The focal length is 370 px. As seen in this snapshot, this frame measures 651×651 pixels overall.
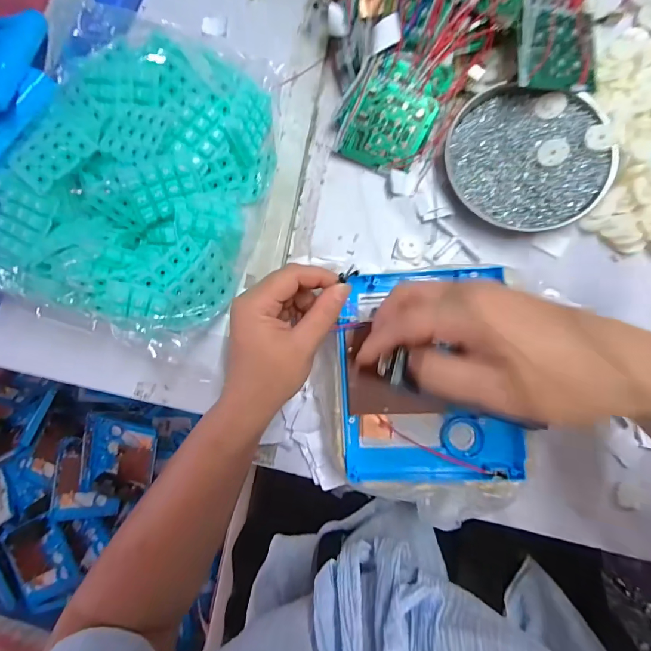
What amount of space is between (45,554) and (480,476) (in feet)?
2.98

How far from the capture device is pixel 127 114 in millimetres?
289

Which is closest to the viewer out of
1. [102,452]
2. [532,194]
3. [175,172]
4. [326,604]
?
[326,604]

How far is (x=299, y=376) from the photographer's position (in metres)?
0.27

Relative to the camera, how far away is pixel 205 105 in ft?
0.97

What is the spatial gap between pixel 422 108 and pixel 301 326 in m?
0.23

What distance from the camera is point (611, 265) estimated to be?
0.35m

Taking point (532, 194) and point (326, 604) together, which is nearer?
point (326, 604)

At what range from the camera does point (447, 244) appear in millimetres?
347

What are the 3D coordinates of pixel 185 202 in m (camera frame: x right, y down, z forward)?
(-0.121, -0.105, 0.296)

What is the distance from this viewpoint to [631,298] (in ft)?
1.14

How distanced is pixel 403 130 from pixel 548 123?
0.13 meters

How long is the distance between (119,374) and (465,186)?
36.6 centimetres

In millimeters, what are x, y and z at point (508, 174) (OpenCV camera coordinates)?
(165, -141, 349)

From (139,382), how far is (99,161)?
202 millimetres

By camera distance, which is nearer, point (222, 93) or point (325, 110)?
point (222, 93)

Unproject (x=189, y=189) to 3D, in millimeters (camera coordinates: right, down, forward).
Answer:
(-116, -115, 293)

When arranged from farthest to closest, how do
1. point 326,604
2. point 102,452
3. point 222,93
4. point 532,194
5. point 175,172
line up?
point 102,452 → point 532,194 → point 222,93 → point 175,172 → point 326,604

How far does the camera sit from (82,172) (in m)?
0.29

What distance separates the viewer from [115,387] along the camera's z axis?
330 mm

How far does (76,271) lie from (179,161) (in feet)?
0.39

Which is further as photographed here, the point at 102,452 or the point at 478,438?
the point at 102,452

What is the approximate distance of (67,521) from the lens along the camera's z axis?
30.43 inches
